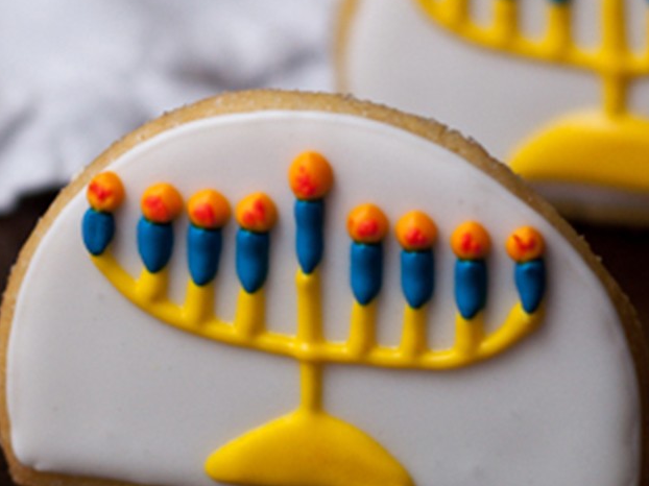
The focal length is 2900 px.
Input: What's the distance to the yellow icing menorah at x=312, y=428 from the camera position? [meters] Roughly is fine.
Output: 0.31 m
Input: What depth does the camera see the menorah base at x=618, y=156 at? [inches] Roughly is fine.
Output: 15 in
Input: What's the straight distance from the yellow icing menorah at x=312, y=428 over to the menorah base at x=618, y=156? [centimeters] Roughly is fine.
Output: 8 cm
